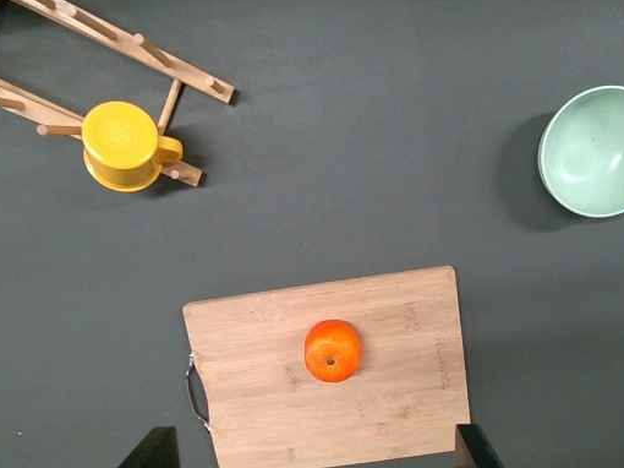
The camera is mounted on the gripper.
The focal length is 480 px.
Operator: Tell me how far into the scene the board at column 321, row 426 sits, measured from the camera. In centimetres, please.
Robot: Estimated at 60.1 centimetres.
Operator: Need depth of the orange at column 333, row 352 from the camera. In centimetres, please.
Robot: Roughly 51.8 centimetres.
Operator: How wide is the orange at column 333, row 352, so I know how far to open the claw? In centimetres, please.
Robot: About 6.6 centimetres across.
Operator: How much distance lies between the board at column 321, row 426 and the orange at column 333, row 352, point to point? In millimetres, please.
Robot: Around 137 millimetres.
